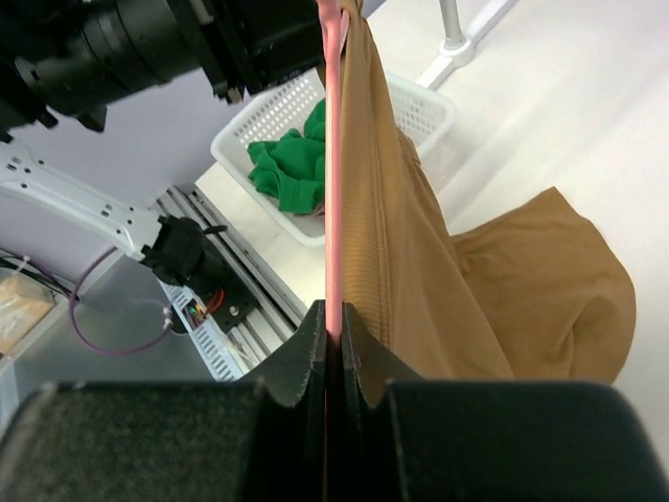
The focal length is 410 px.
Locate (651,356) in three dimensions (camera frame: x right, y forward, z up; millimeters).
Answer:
(303, 392, -97)

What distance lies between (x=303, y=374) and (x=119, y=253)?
86.9cm

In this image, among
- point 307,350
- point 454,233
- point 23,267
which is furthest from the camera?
point 23,267

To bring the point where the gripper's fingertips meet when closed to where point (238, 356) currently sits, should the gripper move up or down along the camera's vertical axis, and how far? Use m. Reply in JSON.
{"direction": "down", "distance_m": 0.125}

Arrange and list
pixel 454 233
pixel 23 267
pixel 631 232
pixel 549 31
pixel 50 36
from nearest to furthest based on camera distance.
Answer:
pixel 50 36, pixel 631 232, pixel 454 233, pixel 549 31, pixel 23 267

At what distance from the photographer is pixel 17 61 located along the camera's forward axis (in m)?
0.240

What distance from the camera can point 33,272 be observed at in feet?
2.545

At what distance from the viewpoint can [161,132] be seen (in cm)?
80.1

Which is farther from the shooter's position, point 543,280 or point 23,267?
point 23,267

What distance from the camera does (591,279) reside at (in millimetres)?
441

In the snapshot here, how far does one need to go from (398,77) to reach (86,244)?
68.3cm

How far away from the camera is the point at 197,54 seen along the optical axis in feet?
0.753

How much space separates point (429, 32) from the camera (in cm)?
76.9

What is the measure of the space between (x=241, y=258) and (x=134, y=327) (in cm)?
23.2

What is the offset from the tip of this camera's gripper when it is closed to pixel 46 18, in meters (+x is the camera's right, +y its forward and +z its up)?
(-0.159, 0.074, 0.150)

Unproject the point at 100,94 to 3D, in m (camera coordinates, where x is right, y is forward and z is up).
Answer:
(-0.149, 0.253, 0.100)

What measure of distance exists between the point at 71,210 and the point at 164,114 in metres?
0.365

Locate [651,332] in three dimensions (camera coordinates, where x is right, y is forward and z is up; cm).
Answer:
(31.0, 40.1, -7.6)

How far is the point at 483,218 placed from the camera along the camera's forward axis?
1.761ft

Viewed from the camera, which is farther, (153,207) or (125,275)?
(153,207)

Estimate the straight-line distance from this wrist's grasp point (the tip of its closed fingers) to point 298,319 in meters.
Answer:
0.440

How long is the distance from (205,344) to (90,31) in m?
0.476

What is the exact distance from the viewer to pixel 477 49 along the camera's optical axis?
0.694 metres

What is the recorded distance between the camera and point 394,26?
823mm

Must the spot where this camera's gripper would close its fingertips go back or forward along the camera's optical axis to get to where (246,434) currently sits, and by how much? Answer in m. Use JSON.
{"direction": "back", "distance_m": 0.118}

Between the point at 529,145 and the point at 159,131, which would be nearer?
the point at 529,145

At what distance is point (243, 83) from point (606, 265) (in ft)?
1.361
